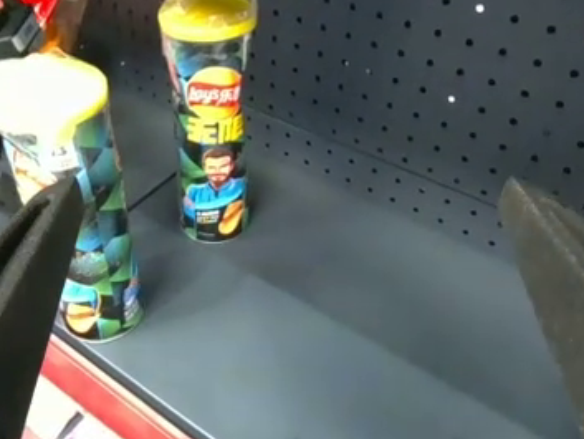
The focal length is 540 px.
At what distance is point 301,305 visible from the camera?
1.484ft

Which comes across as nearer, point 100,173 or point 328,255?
point 100,173

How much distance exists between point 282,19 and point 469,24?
0.165 metres

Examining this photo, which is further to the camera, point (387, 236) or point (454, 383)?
point (387, 236)

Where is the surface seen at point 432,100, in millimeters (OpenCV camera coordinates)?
(115, -98, 461)

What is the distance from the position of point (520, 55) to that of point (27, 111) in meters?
0.334

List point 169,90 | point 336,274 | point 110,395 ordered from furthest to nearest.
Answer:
point 169,90 → point 336,274 → point 110,395

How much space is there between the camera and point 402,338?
1.438 ft

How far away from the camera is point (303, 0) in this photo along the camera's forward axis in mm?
471

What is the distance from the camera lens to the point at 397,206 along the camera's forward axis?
21.27 inches

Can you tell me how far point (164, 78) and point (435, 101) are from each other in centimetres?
31.7

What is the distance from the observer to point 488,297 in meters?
0.476

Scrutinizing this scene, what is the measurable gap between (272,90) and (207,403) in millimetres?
308

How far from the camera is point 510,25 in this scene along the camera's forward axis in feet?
1.303

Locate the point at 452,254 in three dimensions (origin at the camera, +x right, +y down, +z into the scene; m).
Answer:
(0.144, 0.032, 0.511)

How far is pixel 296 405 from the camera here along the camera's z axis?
0.388 m

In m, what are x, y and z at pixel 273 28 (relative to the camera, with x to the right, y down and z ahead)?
(-0.018, -0.176, 0.504)

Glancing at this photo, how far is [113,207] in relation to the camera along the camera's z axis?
336 millimetres

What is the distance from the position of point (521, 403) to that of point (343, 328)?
0.136 m

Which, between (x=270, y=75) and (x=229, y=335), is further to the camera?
(x=270, y=75)

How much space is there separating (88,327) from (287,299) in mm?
159

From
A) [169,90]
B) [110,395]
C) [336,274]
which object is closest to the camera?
[110,395]

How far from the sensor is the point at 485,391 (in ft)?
1.348
